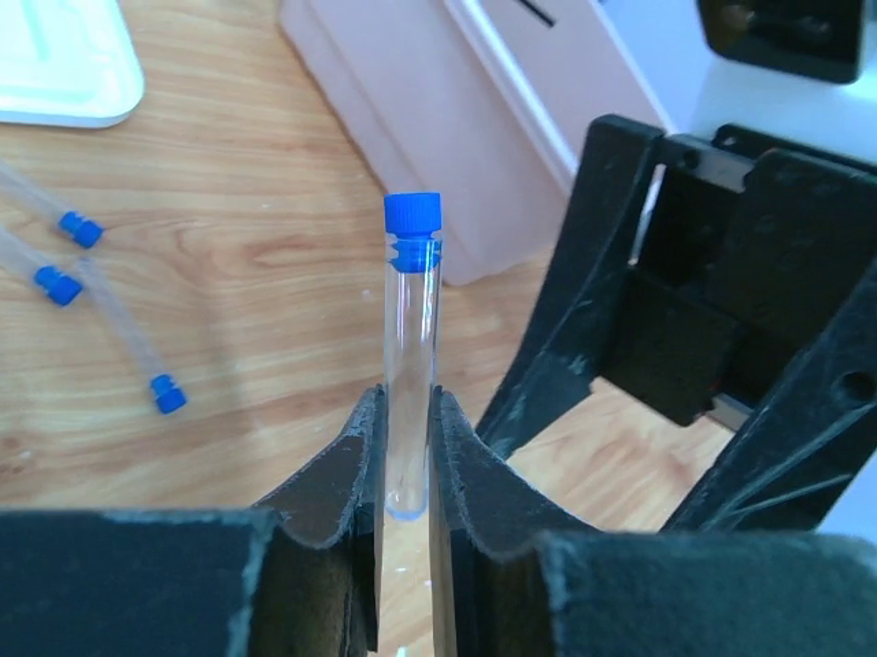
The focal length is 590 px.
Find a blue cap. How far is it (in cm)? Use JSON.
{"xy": [411, 208], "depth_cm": 12.9}
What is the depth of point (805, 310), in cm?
16.4
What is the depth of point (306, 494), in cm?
8.3
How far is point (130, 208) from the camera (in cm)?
31.0
